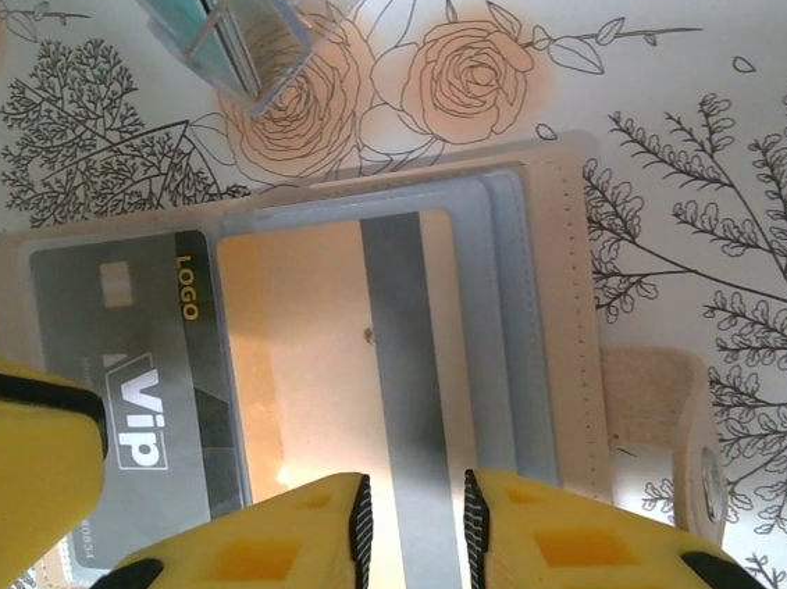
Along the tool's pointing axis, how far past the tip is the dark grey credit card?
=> 0.049 m.
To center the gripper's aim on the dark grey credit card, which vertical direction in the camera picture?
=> Up.
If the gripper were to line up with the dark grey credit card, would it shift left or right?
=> Left.
